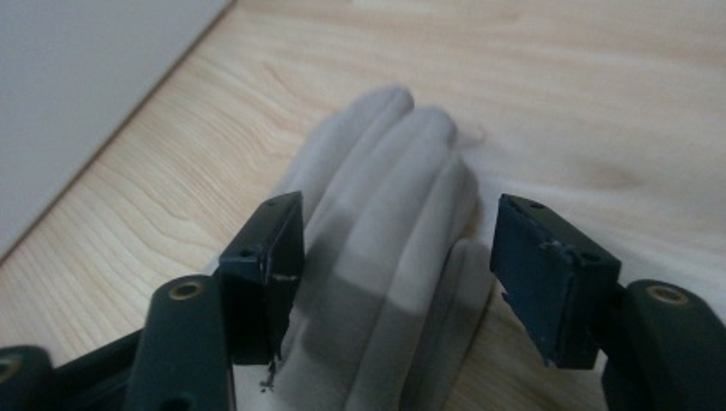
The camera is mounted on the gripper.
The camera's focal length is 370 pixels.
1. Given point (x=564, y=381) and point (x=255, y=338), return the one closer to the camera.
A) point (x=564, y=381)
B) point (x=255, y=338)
B) point (x=255, y=338)
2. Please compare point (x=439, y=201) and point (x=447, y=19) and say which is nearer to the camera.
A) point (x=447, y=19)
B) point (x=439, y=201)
B) point (x=439, y=201)
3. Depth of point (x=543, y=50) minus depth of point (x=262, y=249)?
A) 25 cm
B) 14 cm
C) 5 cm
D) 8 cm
D) 8 cm
